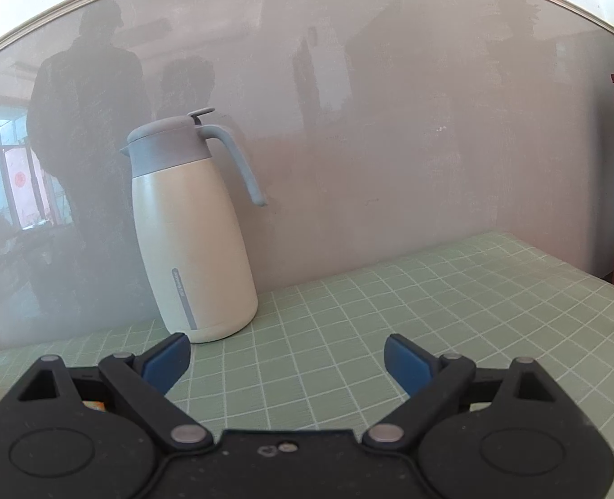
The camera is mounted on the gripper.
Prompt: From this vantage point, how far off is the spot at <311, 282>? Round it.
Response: Approximately 20 inches

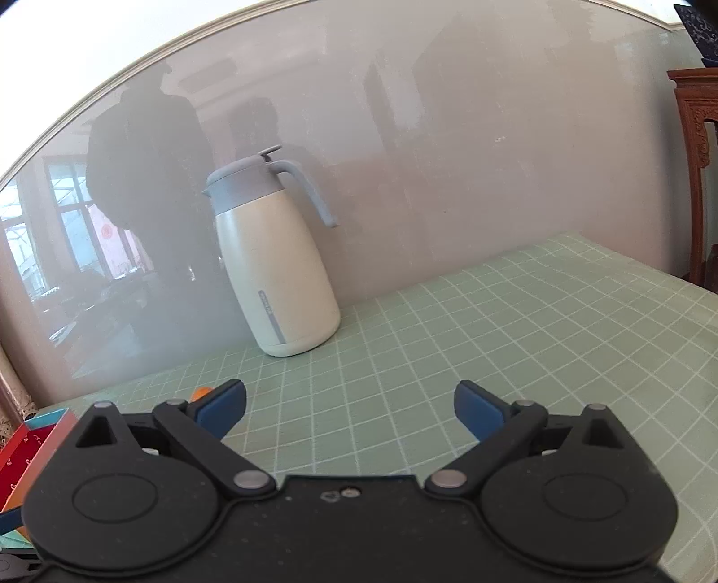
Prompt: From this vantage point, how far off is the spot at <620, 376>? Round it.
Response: Approximately 8 inches

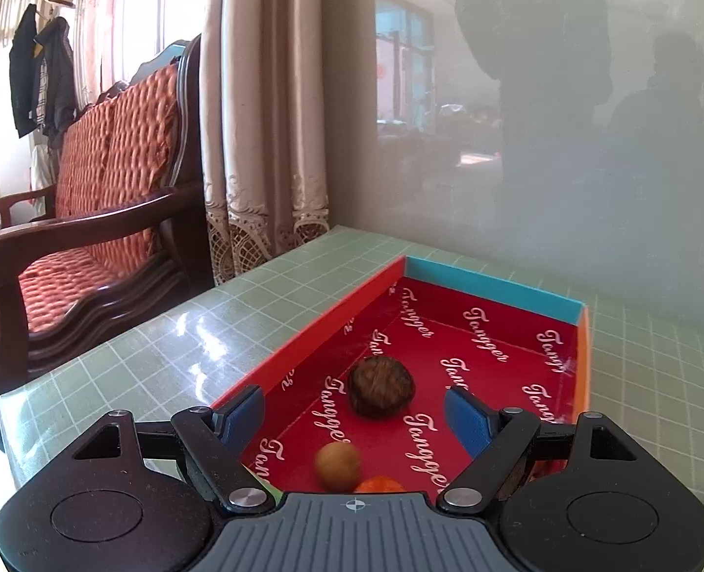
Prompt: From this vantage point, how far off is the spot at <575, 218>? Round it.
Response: Approximately 16 inches

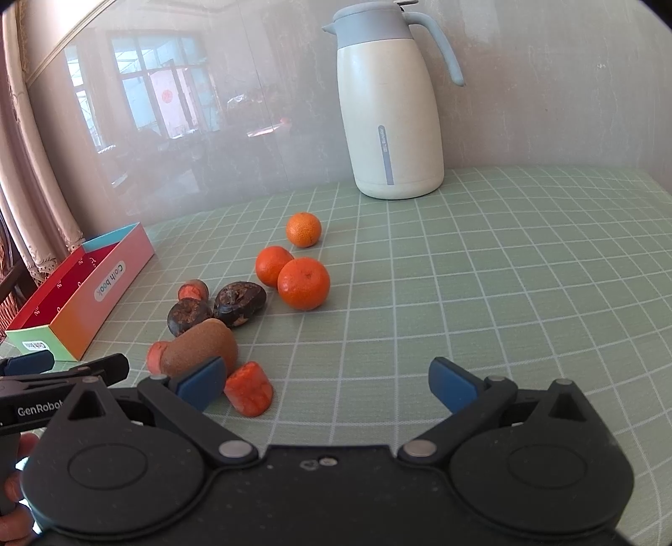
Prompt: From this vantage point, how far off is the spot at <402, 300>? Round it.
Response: Approximately 10 inches

